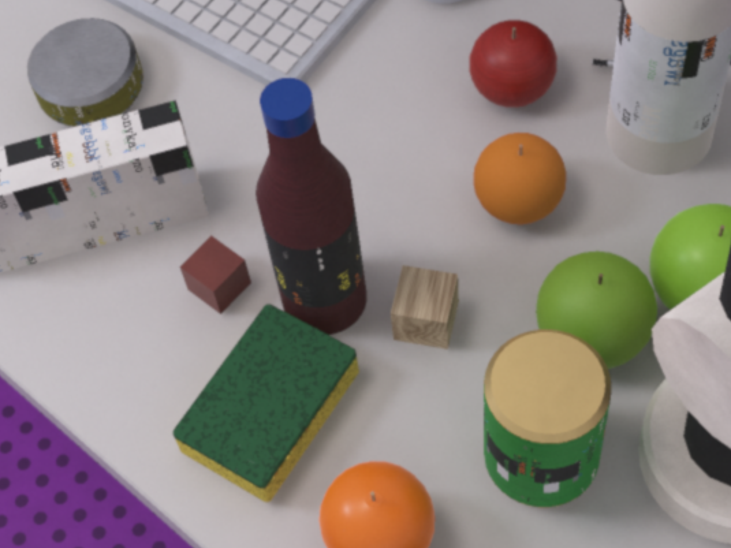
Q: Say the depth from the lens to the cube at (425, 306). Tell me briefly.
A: About 96.9 centimetres from the camera.
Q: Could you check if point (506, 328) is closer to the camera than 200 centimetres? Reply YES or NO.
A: YES
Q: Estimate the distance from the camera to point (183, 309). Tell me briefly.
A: Roughly 102.5 centimetres from the viewpoint.
